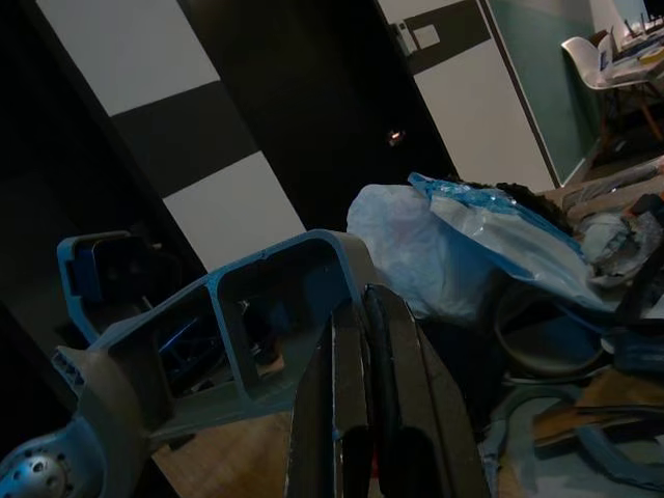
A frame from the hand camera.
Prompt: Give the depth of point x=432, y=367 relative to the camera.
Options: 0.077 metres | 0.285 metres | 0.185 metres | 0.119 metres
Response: 0.077 metres

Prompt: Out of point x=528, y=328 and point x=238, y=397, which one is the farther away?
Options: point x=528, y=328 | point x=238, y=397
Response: point x=528, y=328

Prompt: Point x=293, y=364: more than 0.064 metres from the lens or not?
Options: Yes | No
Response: Yes

